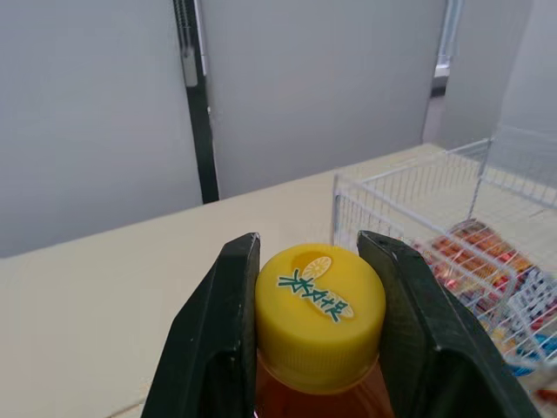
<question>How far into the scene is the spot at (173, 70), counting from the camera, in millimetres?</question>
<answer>730</answer>
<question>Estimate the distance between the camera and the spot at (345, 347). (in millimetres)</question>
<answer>69</answer>
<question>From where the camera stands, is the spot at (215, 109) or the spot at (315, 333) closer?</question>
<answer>spot at (315, 333)</answer>
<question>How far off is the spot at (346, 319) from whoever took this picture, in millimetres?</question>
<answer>71</answer>
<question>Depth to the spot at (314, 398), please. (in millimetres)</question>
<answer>76</answer>
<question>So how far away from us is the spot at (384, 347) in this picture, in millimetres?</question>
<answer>77</answer>
